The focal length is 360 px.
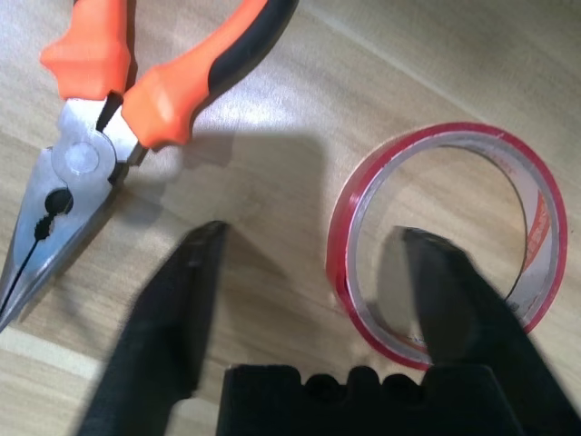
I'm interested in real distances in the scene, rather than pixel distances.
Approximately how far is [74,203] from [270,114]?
0.067 m

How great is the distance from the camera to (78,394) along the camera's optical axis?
123 mm

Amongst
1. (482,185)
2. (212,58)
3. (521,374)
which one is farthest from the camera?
(482,185)

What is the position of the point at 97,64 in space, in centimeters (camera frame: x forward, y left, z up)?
(10.5, 5.5, 4.4)

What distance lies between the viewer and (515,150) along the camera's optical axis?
13.1 centimetres

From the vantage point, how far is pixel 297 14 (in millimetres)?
119

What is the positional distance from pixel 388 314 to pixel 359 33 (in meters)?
0.103

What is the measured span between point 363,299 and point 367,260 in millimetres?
15

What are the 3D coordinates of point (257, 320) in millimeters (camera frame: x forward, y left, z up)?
(129, 10, -38)

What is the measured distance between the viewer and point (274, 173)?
0.407 feet

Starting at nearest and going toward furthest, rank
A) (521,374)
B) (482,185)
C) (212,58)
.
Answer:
(521,374)
(212,58)
(482,185)

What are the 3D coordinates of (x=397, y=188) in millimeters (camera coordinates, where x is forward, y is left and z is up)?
(131, -40, 10)

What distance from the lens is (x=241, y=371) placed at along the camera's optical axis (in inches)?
2.50

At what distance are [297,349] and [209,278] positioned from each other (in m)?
0.049

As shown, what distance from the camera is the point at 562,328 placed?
0.146 meters

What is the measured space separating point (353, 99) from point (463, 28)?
47 millimetres

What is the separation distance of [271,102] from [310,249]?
2.07 inches

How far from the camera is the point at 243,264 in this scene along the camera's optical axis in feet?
0.417

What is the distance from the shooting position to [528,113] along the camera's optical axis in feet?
0.437

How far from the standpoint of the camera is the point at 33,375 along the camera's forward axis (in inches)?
4.74

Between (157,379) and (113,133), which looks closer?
(157,379)

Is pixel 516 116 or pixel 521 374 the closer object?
pixel 521 374

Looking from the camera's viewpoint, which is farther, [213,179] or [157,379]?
[213,179]
